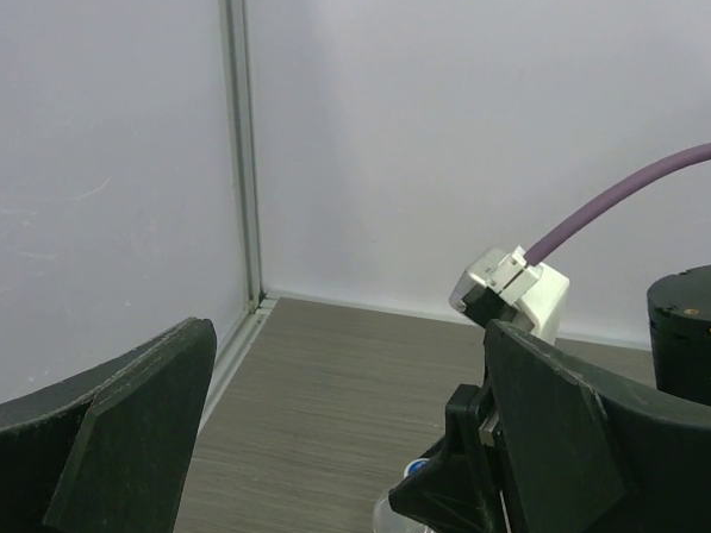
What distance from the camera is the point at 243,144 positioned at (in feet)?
2.307

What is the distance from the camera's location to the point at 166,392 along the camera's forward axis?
11.3cm

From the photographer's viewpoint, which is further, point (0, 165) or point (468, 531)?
point (0, 165)

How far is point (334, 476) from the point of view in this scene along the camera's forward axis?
51.4cm

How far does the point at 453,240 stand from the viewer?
74.2 cm

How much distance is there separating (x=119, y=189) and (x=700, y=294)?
1.587ft

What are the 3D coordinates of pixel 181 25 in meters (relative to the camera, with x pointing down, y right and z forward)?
(-0.275, -0.198, 0.535)

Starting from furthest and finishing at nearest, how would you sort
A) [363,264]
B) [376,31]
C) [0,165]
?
[363,264], [376,31], [0,165]

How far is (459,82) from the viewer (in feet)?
2.058

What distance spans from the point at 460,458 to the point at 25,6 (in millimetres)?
430

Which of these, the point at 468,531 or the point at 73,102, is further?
the point at 73,102

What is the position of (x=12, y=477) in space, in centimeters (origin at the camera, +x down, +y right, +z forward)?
(2.8, -4.6, 6.2)

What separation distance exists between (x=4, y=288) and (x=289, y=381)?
363 mm

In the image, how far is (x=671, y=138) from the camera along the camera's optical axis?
1.997ft

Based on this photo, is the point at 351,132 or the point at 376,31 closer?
the point at 376,31

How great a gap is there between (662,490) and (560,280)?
168 millimetres

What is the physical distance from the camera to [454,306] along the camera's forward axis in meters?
0.222

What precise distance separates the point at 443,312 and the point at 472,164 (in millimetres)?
257

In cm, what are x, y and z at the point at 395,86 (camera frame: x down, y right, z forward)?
(-24.8, 5.6, 64.5)

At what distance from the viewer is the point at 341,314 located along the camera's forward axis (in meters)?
0.776

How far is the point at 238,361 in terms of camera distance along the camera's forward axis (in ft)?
2.201

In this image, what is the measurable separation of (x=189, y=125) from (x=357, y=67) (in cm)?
23.9

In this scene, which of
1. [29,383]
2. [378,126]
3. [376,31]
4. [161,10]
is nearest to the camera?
[29,383]
